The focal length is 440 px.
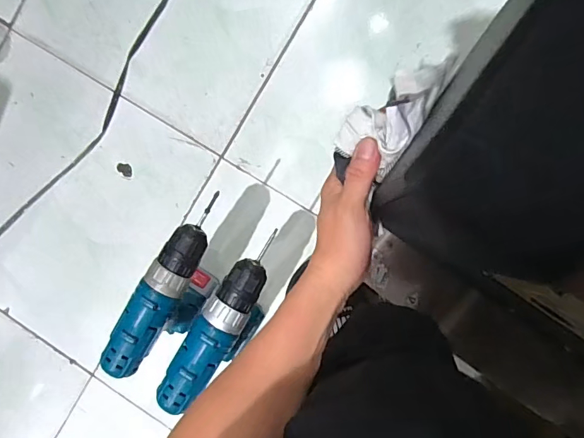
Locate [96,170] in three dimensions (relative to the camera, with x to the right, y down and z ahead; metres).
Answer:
(-0.305, -0.075, 0.659)

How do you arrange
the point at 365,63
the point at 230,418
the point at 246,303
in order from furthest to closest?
1. the point at 365,63
2. the point at 246,303
3. the point at 230,418

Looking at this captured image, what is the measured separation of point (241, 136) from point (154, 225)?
188mm

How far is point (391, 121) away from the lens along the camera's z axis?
340 mm

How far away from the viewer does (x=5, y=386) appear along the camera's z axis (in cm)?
66.9

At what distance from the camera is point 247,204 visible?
65.0 centimetres

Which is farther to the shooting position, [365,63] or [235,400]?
[365,63]

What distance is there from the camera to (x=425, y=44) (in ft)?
2.07

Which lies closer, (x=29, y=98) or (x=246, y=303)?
(x=246, y=303)

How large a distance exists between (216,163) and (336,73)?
0.686ft

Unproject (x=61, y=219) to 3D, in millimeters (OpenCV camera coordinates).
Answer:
(-362, 1, 653)

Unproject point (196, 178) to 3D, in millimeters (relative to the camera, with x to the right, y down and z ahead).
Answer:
(-146, -59, 652)

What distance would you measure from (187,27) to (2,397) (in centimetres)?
67.2

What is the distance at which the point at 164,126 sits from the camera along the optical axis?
65.3 centimetres

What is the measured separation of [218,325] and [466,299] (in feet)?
0.89

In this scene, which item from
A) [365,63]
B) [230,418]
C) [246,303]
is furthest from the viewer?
[365,63]

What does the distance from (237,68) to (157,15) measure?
5.80 inches

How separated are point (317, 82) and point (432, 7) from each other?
0.592ft

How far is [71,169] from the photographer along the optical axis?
0.67 meters

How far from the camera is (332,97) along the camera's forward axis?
2.078ft

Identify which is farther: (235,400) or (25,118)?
(25,118)

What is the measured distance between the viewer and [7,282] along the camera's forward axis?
65.9 cm

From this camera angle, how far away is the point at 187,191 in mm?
654
